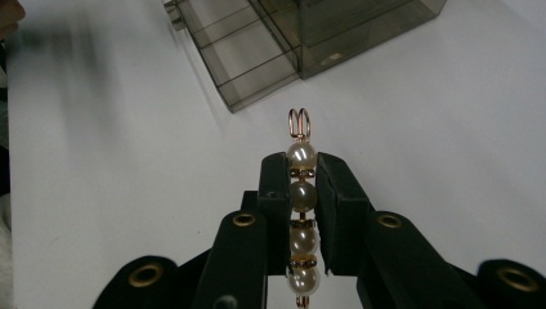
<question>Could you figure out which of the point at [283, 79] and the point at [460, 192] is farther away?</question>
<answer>It would be the point at [283, 79].</answer>
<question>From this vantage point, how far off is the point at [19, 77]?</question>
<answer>About 27.6 centimetres.</answer>
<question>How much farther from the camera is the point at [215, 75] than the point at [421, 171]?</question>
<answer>Roughly 5.8 centimetres farther from the camera.</answer>
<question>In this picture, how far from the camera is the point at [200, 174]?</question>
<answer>20.9 centimetres.</answer>
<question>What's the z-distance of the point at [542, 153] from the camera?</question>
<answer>That's 18.0 centimetres.</answer>
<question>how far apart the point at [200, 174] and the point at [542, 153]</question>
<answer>It's about 23.1 centimetres.</answer>
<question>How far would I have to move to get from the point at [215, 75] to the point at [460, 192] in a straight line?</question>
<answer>~20.5 centimetres</answer>
